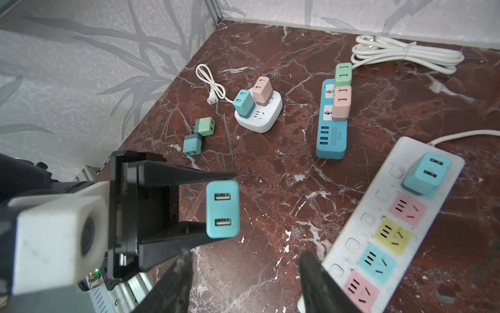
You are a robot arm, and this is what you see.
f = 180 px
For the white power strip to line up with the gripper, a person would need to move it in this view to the left.
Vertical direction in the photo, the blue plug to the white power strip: down.
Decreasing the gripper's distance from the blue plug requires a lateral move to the right.
